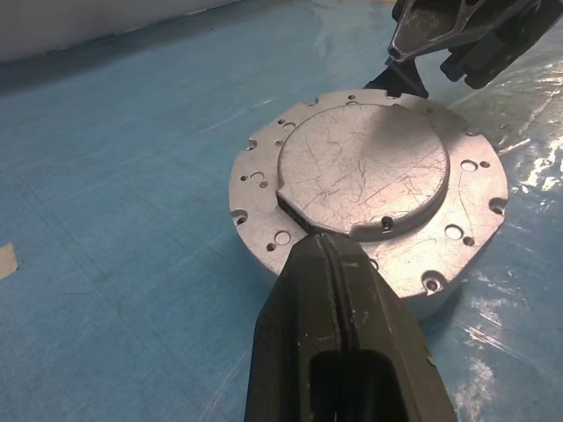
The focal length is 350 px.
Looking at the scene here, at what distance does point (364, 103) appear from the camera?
142mm

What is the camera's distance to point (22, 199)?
0.213 m

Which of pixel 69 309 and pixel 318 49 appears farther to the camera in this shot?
pixel 318 49

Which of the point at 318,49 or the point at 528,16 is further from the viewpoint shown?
the point at 318,49

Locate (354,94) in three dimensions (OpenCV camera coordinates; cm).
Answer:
(3.1, -5.1, 14.7)

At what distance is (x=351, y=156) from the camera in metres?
0.122

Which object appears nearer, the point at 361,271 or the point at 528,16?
the point at 361,271

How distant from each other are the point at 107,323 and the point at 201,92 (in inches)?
9.58

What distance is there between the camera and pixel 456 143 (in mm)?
125

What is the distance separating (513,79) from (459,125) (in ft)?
0.626

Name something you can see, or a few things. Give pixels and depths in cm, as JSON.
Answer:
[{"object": "closed lid", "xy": [362, 168], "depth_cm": 11.8}]

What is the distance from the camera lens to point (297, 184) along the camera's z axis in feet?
0.386

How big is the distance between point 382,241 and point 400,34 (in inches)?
3.18

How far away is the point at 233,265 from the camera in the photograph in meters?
0.150

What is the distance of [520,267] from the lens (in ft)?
0.435

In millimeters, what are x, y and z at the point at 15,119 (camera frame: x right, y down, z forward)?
(-253, -90, 320)

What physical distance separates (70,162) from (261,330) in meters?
0.239

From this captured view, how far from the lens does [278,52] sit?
395mm
